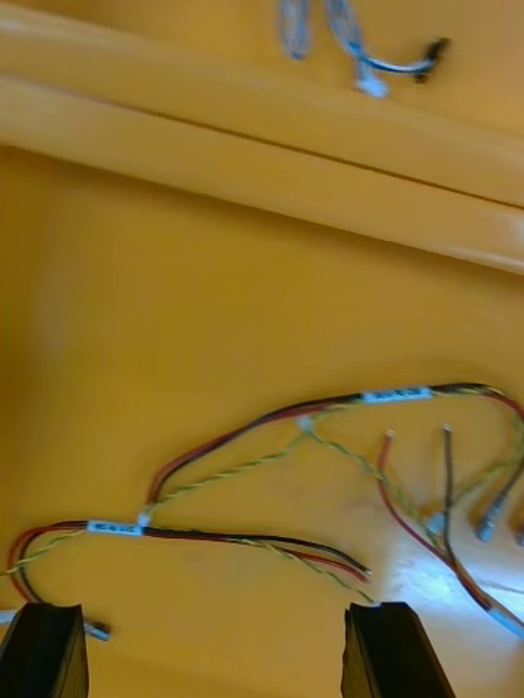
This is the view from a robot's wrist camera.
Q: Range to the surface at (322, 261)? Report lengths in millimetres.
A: 211 mm.
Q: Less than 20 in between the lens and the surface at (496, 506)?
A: Yes.
